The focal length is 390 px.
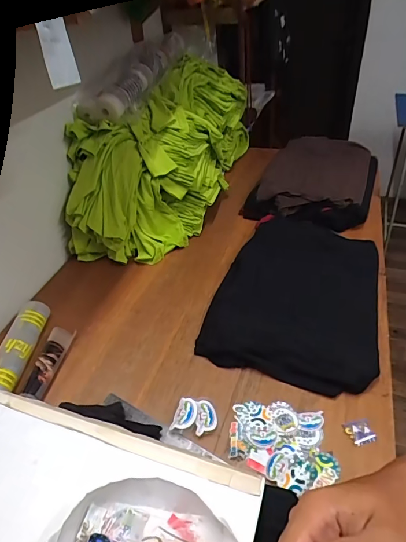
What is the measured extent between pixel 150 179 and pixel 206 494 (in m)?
0.785

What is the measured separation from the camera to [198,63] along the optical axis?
1.275 m

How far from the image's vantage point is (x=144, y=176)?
3.435ft

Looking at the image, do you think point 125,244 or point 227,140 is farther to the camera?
point 227,140

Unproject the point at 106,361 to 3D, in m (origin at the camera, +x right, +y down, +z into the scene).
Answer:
(-0.214, 0.199, 0.854)

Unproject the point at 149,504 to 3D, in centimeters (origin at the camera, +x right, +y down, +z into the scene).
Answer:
(-6.6, 28.7, 47.6)

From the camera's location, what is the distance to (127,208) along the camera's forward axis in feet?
3.465

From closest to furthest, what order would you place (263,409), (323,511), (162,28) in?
(323,511) < (263,409) < (162,28)

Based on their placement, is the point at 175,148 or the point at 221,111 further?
the point at 221,111

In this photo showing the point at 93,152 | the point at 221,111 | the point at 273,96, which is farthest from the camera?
the point at 273,96

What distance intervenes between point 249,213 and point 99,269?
509 millimetres

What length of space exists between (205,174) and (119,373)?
66.7 centimetres

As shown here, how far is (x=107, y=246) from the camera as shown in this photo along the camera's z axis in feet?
3.558

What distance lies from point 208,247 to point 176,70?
60.8cm

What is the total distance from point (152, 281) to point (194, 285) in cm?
11.3

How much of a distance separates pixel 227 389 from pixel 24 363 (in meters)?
0.436

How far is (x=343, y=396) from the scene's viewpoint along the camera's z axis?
2.514 feet

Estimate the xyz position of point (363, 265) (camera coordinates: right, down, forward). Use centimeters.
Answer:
(44.2, -1.5, 106.4)

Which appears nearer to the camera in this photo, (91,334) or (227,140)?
(91,334)

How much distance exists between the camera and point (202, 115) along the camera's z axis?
1.326 metres

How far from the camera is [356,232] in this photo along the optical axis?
1.199 meters

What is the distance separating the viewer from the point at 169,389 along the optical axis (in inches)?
31.45

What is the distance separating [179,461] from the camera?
522mm
